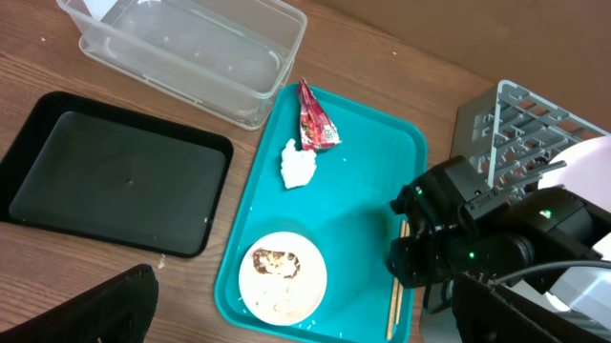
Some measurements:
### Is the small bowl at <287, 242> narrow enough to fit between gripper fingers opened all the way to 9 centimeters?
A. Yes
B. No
B

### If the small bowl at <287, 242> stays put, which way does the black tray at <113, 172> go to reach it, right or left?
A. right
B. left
A

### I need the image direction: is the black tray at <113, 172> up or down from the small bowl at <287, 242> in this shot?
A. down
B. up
B

